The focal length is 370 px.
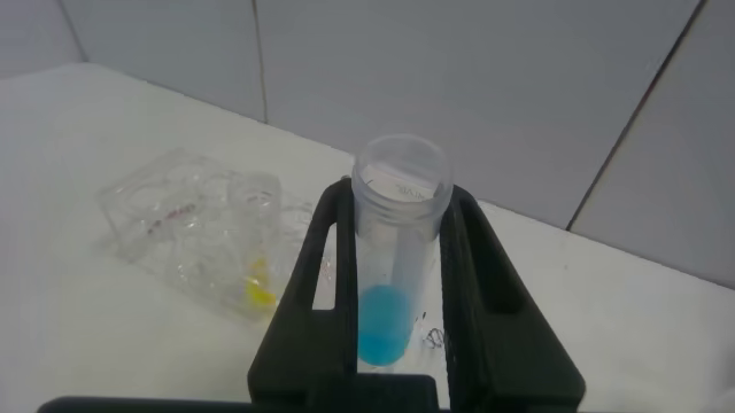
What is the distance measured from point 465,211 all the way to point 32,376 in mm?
306

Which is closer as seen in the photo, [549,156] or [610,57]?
[610,57]

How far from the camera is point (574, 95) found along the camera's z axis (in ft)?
1.049

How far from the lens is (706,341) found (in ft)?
0.986

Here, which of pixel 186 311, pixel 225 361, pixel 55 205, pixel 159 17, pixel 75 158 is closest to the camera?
pixel 225 361

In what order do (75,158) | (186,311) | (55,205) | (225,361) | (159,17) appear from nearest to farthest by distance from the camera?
(225,361), (186,311), (55,205), (75,158), (159,17)

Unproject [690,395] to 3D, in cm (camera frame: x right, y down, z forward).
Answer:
(23.4, 13.3, 26.5)

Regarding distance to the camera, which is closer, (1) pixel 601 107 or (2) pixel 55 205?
(1) pixel 601 107

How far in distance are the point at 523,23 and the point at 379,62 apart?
141 millimetres

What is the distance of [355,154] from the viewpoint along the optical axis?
1.538 feet

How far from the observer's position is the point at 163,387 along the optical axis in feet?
0.801

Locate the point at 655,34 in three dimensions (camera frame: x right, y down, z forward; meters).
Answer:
(0.214, -0.130, 0.272)

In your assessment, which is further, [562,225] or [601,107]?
[562,225]

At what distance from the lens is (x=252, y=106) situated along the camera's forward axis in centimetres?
50.8

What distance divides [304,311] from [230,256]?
245mm

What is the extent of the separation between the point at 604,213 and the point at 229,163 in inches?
16.28

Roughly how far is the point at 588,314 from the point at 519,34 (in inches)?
9.62

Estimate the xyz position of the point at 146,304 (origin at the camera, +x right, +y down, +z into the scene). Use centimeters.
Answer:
(-17.2, 7.4, 29.2)

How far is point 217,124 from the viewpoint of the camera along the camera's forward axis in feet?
1.684

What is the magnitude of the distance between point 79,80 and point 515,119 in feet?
2.210

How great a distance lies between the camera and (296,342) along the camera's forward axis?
71mm

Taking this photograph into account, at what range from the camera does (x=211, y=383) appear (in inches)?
9.76

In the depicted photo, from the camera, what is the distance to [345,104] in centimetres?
43.6
